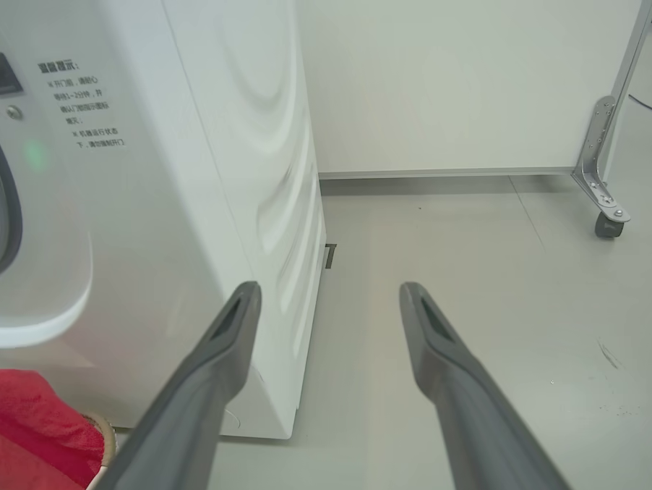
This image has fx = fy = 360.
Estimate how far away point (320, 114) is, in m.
0.78
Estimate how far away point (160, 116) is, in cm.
19.8
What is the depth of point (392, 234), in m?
0.82
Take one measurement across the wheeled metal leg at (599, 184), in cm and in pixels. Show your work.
Real size ≈ 25.3 cm
Endpoints: (591, 117), (606, 237)
Size in the image = √((606 - 591)² + (237 - 117)²) = 121 px
